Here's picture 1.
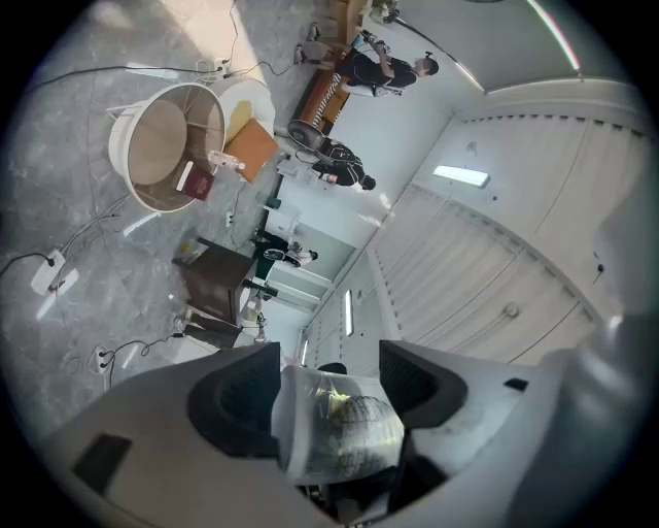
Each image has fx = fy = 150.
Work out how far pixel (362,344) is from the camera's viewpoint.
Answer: approximately 2.80 metres
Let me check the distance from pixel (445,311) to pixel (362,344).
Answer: approximately 1.74 metres
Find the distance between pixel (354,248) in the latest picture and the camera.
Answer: approximately 4.41 metres
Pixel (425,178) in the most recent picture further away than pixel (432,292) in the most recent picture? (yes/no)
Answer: yes
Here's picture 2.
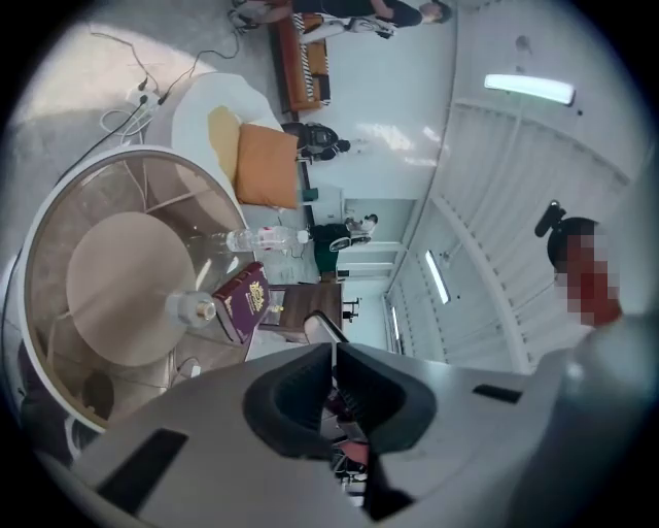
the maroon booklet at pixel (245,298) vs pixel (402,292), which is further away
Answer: pixel (402,292)
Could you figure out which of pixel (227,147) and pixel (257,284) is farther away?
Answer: pixel (227,147)
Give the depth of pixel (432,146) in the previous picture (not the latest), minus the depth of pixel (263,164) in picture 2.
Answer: 1.90 metres
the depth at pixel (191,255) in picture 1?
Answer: approximately 1.24 metres
